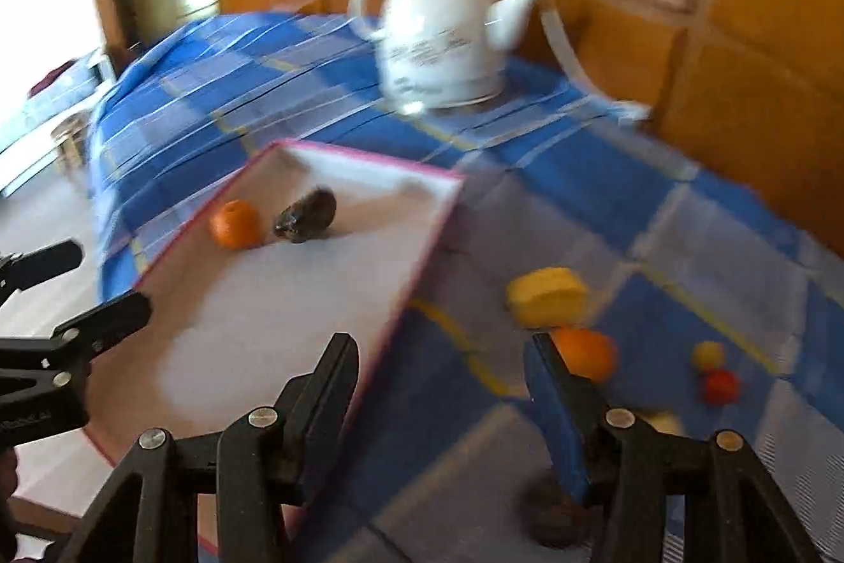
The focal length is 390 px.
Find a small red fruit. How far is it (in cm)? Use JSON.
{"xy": [720, 382], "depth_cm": 19.9}
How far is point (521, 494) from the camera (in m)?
0.174
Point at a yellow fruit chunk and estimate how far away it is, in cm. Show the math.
Pixel: (549, 296)
Edges: (507, 299), (587, 295)
Size in pixels = sqrt((587 - 507)^2 + (299 - 295)^2) = 80 px
Real size: about 5.2 cm
Depth = focal length * real size / size in pixels = 390 * 5.2 / 80 = 25.4 cm
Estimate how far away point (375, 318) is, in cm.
24.5
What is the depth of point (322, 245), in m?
0.288
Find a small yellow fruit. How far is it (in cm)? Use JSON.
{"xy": [709, 354], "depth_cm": 21.7}
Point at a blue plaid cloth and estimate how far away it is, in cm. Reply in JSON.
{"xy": [762, 273], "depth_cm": 27.8}
